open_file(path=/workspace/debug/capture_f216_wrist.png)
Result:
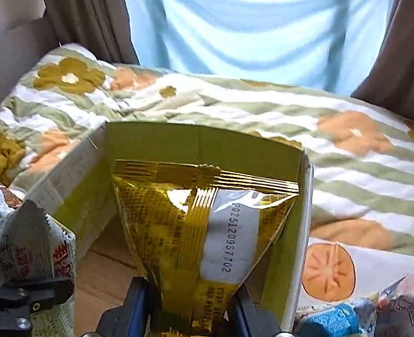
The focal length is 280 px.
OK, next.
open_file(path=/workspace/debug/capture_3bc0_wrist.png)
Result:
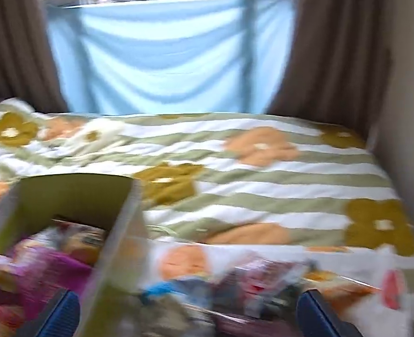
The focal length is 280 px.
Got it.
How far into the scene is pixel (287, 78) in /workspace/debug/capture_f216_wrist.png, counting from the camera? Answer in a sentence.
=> Along the camera's viewing axis, pixel (287, 78) in /workspace/debug/capture_f216_wrist.png is 138.3 centimeters out.
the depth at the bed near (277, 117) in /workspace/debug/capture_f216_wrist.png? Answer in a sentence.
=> Along the camera's viewing axis, the bed near (277, 117) in /workspace/debug/capture_f216_wrist.png is 94.5 centimeters out.
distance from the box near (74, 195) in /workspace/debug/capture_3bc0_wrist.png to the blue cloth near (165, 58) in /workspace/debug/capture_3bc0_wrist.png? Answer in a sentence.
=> Measured in 3D, the distance from the box near (74, 195) in /workspace/debug/capture_3bc0_wrist.png to the blue cloth near (165, 58) in /workspace/debug/capture_3bc0_wrist.png is 120.1 centimeters.
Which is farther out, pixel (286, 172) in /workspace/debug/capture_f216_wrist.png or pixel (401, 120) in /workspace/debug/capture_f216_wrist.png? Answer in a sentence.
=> In terms of distance to the camera, between pixel (286, 172) in /workspace/debug/capture_f216_wrist.png and pixel (401, 120) in /workspace/debug/capture_f216_wrist.png the larger belongs to pixel (401, 120) in /workspace/debug/capture_f216_wrist.png.
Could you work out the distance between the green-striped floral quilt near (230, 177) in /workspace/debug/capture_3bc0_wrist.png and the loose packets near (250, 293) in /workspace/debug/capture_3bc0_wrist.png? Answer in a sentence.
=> The segment joining the green-striped floral quilt near (230, 177) in /workspace/debug/capture_3bc0_wrist.png and the loose packets near (250, 293) in /workspace/debug/capture_3bc0_wrist.png has a length of 64.1 centimeters.
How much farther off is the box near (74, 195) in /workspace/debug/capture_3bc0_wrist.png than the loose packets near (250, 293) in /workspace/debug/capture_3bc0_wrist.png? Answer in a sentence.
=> The difference in camera distance, the box near (74, 195) in /workspace/debug/capture_3bc0_wrist.png minus the loose packets near (250, 293) in /workspace/debug/capture_3bc0_wrist.png, is 14.3 centimeters.
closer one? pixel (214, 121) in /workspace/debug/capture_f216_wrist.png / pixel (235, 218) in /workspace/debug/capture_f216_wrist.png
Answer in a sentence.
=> The nearer to the camera, of pixel (214, 121) in /workspace/debug/capture_f216_wrist.png and pixel (235, 218) in /workspace/debug/capture_f216_wrist.png, is pixel (235, 218) in /workspace/debug/capture_f216_wrist.png.
